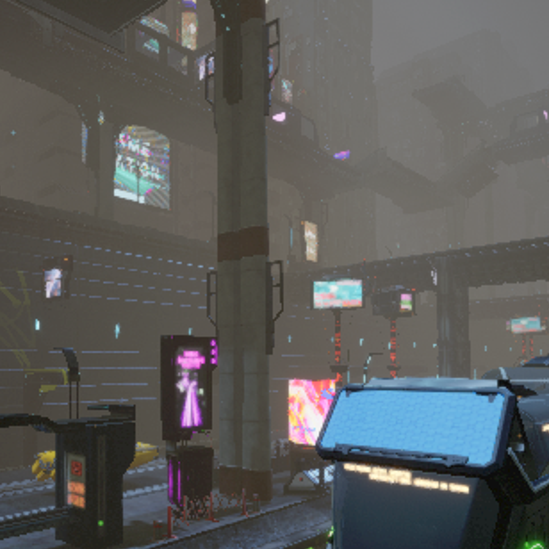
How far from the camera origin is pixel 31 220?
29.5 m

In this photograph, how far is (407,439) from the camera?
818cm

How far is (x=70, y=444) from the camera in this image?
15.2m

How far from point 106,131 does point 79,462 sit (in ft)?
91.0

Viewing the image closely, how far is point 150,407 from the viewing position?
111 feet

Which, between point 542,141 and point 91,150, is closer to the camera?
point 91,150

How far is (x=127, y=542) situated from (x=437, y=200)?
7104 cm

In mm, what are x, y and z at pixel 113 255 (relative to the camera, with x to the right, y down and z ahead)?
(-9703, -1042, 33048)

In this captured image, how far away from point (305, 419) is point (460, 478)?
136ft

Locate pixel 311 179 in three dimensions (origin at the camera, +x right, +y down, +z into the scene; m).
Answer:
(2.99, -8.93, 58.46)

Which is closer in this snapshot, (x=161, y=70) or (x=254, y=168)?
(x=254, y=168)

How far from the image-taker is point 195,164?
187ft

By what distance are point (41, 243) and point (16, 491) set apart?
1347cm

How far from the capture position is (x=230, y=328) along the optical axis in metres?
21.8

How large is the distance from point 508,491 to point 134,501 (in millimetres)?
15624

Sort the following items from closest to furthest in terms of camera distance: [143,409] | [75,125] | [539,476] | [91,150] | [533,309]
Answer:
[539,476], [143,409], [91,150], [75,125], [533,309]

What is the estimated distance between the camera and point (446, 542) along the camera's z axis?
910 centimetres

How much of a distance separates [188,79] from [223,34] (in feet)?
64.1

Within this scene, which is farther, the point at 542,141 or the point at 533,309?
the point at 542,141

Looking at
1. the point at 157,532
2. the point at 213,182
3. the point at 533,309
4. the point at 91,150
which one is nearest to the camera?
the point at 157,532

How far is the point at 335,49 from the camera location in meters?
80.5

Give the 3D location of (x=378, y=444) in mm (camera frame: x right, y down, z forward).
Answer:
(1436, 2477, 8306)

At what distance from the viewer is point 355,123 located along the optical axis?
277 feet
